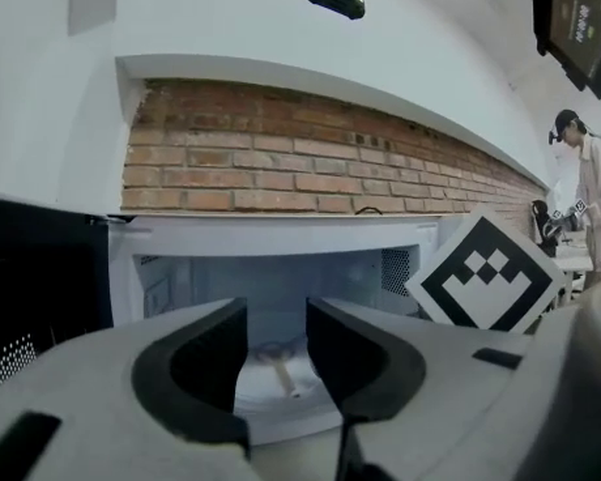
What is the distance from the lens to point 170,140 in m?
0.418

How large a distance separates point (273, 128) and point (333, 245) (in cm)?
49.0

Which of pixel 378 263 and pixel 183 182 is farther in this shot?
pixel 183 182

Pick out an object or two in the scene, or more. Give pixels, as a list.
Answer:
- glass turntable plate [275, 381]

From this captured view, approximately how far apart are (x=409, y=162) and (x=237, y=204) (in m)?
0.687

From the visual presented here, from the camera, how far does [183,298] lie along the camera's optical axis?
342 mm

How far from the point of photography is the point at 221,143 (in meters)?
0.468

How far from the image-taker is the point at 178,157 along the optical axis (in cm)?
43.0

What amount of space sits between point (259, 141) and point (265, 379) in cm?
54.0

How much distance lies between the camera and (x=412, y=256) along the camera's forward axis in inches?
8.62

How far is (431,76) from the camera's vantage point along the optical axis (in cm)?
58.1

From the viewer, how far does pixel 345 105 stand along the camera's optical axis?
60.6 cm

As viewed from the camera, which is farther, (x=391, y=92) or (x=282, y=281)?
(x=391, y=92)

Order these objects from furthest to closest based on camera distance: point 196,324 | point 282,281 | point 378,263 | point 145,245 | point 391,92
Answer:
point 391,92 > point 282,281 > point 378,263 > point 145,245 > point 196,324

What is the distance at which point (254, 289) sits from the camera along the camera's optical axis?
42.2 centimetres

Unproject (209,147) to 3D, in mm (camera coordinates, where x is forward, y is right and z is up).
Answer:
(457, -246, 249)

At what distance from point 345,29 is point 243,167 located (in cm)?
59.2

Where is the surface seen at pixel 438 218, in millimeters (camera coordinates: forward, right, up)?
(218, 168, 20)
